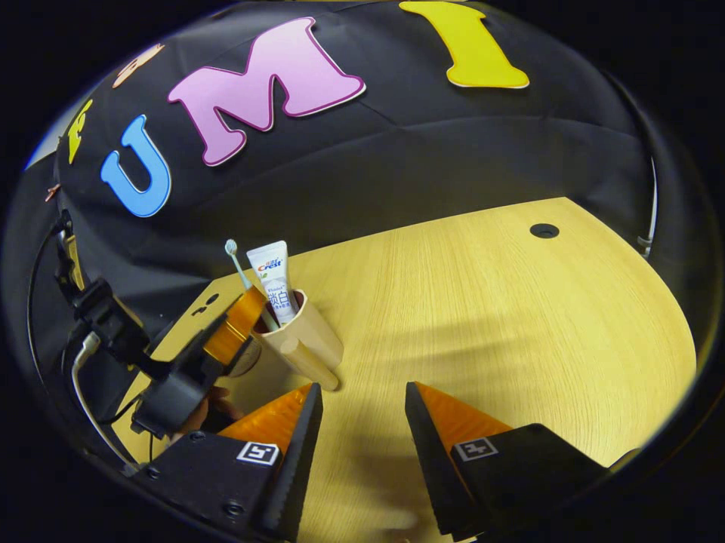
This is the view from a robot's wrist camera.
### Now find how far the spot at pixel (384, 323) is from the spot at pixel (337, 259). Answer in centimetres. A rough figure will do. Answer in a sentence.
The Euclidean distance from the spot at pixel (337, 259) to the spot at pixel (384, 323) measures 25 centimetres.

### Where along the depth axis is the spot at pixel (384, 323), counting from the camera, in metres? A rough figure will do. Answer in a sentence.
The spot at pixel (384, 323) lies at roughly 0.31 metres from the camera.

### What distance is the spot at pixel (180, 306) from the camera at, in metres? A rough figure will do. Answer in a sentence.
The camera is separated from the spot at pixel (180, 306) by 0.79 metres.

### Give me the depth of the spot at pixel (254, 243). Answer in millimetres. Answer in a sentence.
Measured from the camera, the spot at pixel (254, 243) is 590 millimetres away.

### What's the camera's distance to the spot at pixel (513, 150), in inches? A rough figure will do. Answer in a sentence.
The distance from the camera to the spot at pixel (513, 150) is 13 inches.

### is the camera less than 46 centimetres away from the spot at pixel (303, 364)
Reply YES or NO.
YES

